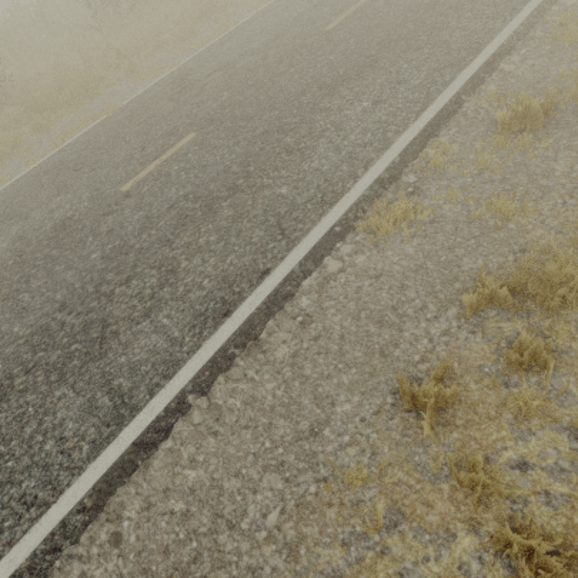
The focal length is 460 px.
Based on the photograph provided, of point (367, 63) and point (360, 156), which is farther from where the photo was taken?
point (367, 63)

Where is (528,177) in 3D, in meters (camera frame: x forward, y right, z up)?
(5.57, 2.74, 1.29)

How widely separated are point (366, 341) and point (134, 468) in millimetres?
2477

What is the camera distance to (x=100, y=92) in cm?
1213

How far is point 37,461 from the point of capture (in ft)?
13.8

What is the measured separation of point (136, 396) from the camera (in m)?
4.49

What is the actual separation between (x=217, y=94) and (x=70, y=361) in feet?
20.6

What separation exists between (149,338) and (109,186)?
377cm

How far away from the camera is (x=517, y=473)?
3481 millimetres

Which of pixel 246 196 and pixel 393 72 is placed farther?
pixel 393 72

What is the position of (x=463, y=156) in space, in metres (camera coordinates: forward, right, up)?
(6.15, 2.22, 1.72)

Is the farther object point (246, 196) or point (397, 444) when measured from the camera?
point (246, 196)

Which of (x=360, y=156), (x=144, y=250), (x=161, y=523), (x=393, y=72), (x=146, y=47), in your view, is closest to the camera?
(x=161, y=523)

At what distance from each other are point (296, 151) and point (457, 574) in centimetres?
547

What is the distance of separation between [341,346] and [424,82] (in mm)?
4972

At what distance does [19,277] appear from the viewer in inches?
248

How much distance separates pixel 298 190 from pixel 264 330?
7.30 feet

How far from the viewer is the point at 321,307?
496cm

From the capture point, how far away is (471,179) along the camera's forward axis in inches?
228

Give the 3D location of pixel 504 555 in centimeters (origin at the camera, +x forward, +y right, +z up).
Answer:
(292, 128, -161)

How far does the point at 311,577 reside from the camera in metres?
3.28

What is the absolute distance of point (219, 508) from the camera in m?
3.74

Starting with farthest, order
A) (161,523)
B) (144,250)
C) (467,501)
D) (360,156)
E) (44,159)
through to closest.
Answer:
1. (44,159)
2. (360,156)
3. (144,250)
4. (161,523)
5. (467,501)
